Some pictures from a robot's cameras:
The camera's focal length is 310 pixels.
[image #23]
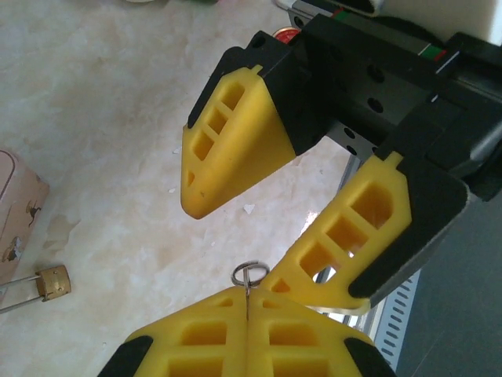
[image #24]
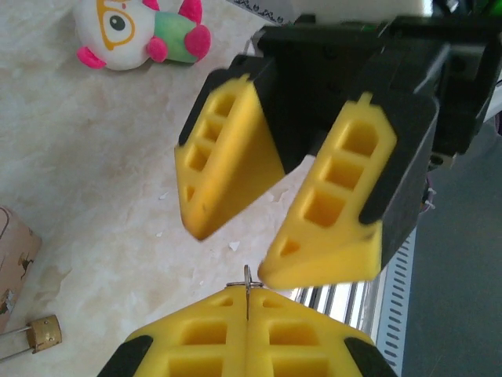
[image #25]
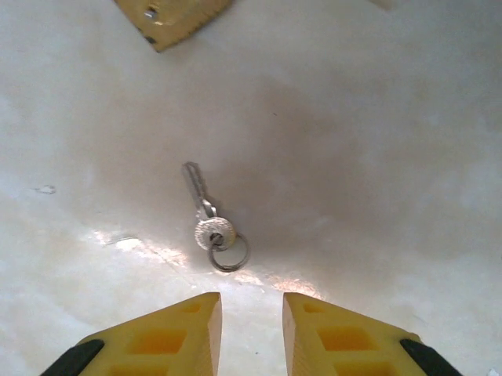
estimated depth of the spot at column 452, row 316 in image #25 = 12.5 centimeters.
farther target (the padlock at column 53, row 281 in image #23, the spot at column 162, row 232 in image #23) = The spot at column 162, row 232 in image #23.
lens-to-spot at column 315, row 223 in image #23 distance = 9.3 centimeters.
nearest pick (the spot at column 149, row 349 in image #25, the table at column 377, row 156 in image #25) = The spot at column 149, row 349 in image #25.
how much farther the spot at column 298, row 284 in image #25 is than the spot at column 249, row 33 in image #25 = 2.0 centimeters.
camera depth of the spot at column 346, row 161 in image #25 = 11.1 centimeters.
